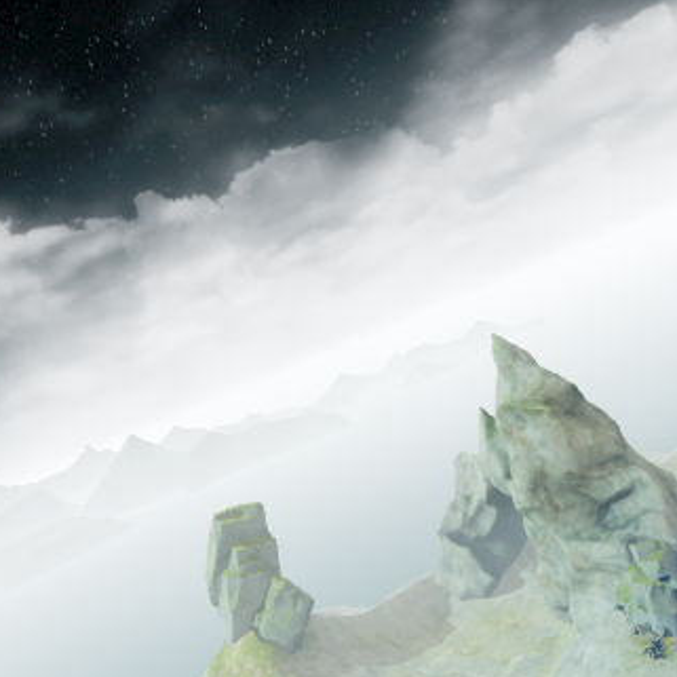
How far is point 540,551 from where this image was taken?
229ft

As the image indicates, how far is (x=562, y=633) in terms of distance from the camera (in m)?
69.8

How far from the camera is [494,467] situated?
7600cm

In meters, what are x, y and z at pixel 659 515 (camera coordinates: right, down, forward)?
(30.31, 16.86, 63.84)

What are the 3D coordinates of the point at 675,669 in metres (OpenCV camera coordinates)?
(26.71, 26.30, 52.94)

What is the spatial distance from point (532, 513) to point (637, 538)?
32.0ft

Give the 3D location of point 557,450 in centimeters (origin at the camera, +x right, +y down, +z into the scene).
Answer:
(2194, 1131, 6767)

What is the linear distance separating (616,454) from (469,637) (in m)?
27.9

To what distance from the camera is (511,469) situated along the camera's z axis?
226 feet

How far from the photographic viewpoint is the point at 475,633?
77726 mm

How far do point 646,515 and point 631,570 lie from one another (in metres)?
6.16

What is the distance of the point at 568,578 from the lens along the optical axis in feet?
221

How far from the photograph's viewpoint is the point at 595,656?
57.9 m

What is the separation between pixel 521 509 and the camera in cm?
6771

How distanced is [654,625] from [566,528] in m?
12.6

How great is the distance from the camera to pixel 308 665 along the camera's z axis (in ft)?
244

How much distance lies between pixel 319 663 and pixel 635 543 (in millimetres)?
36926
